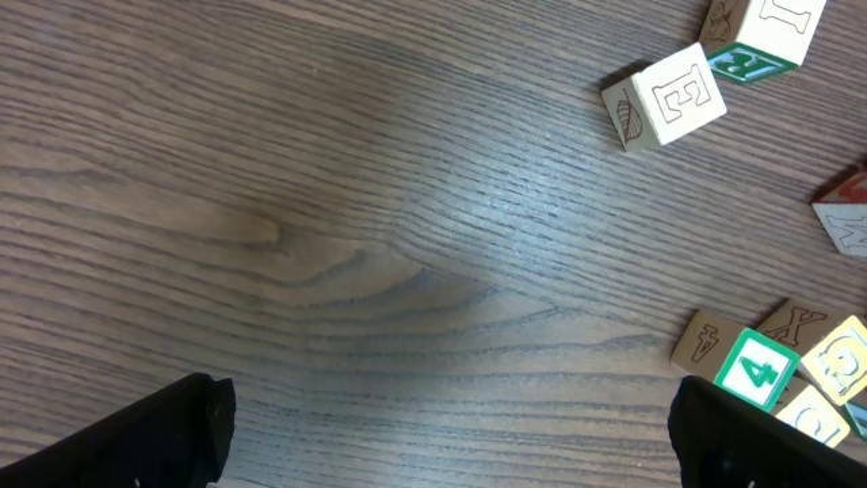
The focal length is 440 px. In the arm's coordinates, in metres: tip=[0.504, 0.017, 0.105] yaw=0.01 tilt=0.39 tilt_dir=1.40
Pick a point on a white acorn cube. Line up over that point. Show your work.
White acorn cube: at (664, 102)
Going straight down, the gripper lands at: (414, 301)
Offset right in the picture ~ 0.097 m
Offset up in the picture ~ 0.086 m
Picture right, in the arm's axes = (cos(yaw), sin(yaw)) = (cos(0.01), sin(0.01)) = (1.000, 0.010)
Picture up, in the arm's axes = (-sin(yaw), cos(yaw)) = (-0.010, 1.000)
Move = offset right * picture right + offset up * picture up = 0.097 * (1.000, 0.010) + 0.086 * (-0.010, 1.000) = (0.096, 0.087) m
Goal = tip + move = (0.504, 0.017) + (0.096, 0.087) = (0.600, 0.104) m
Distance to move = sqrt(0.096**2 + 0.087**2) = 0.130 m
Lined up before moving (within 0.02 m)? 0.130 >= 0.02, so no
